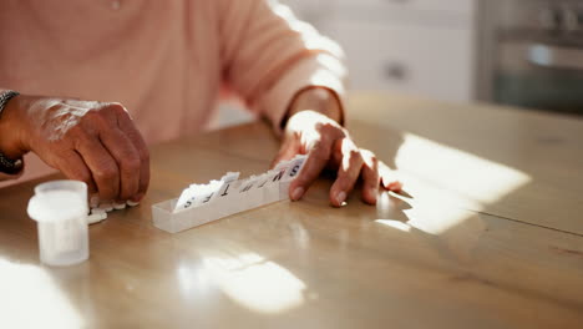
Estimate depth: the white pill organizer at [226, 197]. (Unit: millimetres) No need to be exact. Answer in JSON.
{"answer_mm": 1189}

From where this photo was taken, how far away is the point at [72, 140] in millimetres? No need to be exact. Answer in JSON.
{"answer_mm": 1185}

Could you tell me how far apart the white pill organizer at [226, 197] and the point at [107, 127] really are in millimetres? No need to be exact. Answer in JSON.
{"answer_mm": 148}

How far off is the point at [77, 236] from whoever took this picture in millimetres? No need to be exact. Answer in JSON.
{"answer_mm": 1085}

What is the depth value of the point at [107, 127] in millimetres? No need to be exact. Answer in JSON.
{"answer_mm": 1196}

